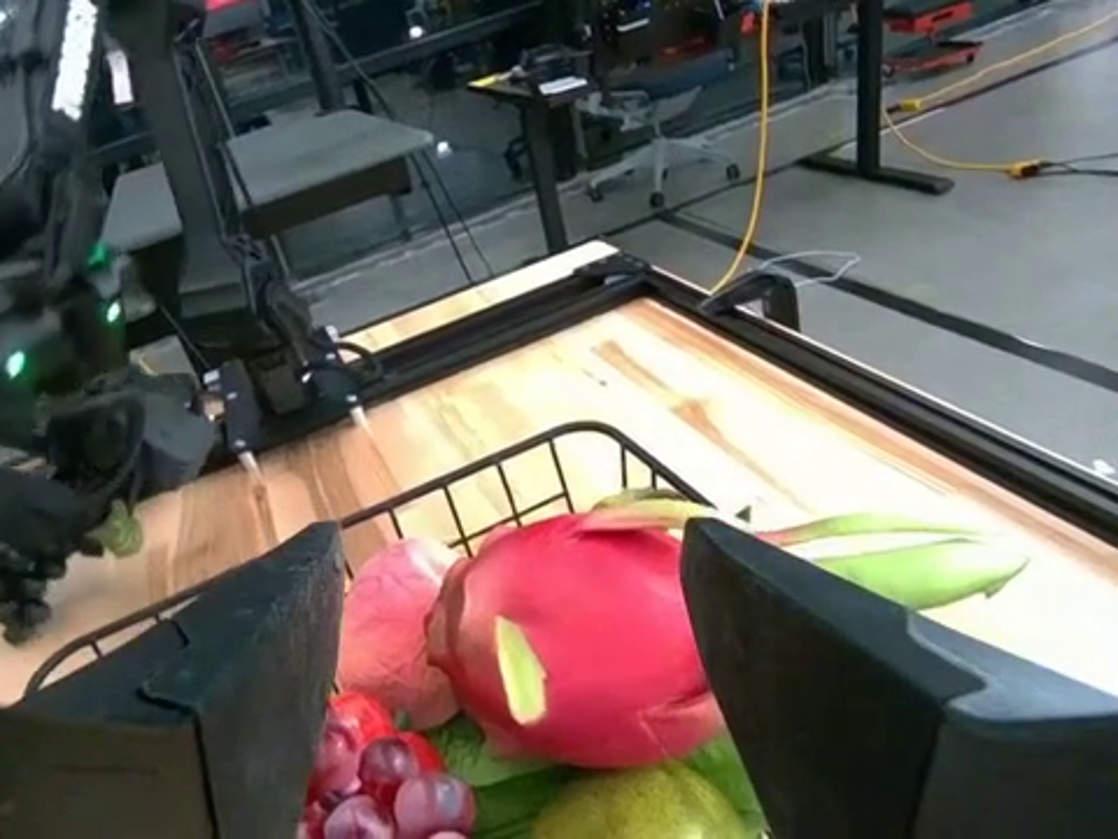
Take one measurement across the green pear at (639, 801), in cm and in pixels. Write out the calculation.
Real size ~ 6.3 cm
Endpoints: (550, 801), (730, 801)
Size in pixels = 730 - 550 = 180 px
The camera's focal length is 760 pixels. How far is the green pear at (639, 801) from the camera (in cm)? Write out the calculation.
Depth = focal length * real size / size in pixels = 760 * 6.3 / 180 = 26.6 cm
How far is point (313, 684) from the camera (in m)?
0.088
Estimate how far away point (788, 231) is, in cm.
284.2
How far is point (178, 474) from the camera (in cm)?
49.2
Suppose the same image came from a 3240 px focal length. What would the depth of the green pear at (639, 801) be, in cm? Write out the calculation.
Depth = focal length * real size / size in pixels = 3240 * 6.3 / 180 = 113.4 cm
